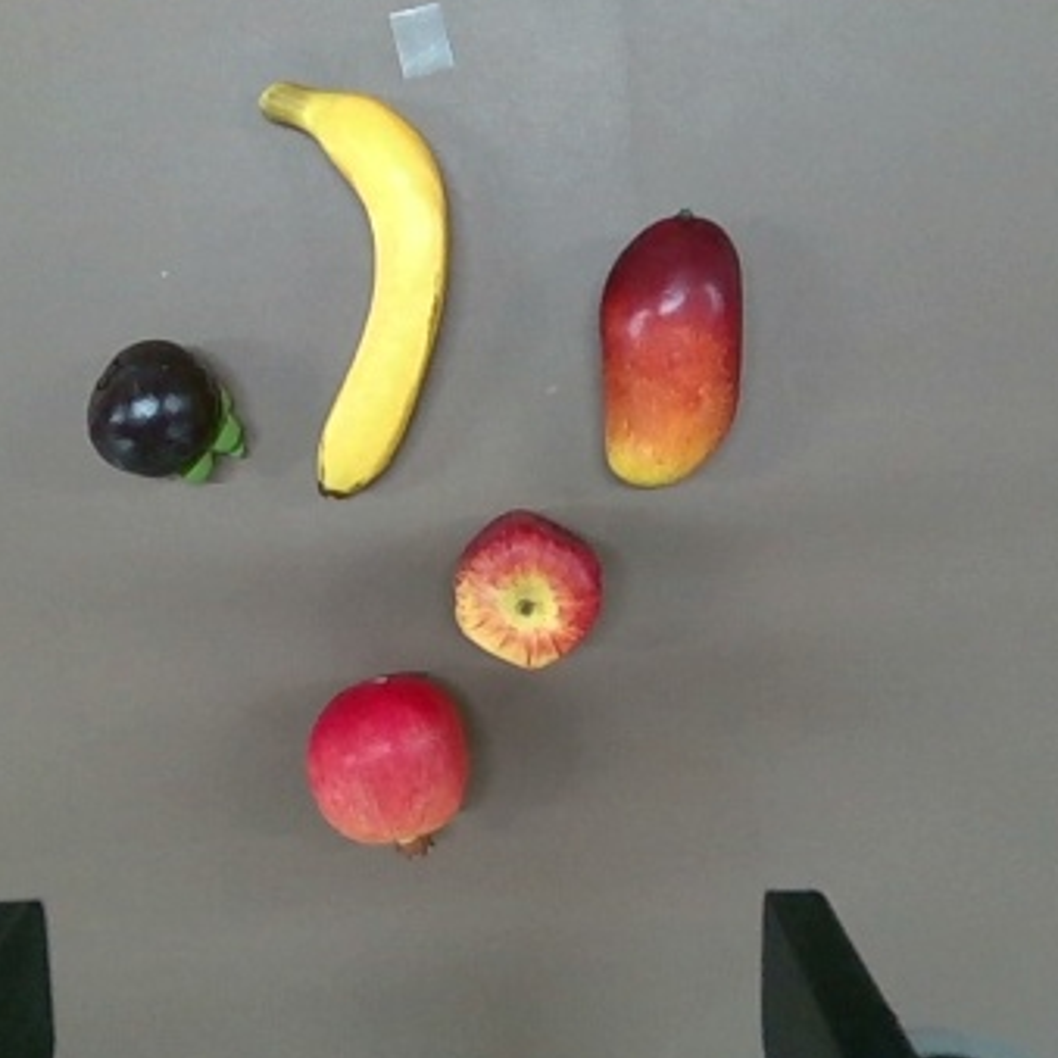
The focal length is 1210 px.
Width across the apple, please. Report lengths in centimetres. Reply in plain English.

6.7 centimetres or so.

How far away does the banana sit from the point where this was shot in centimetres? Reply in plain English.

Roughly 54.7 centimetres from the viewpoint.

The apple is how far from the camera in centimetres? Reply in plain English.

54.1 centimetres or so.

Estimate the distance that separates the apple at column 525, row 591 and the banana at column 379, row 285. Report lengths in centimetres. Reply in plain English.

Roughly 15.2 centimetres.

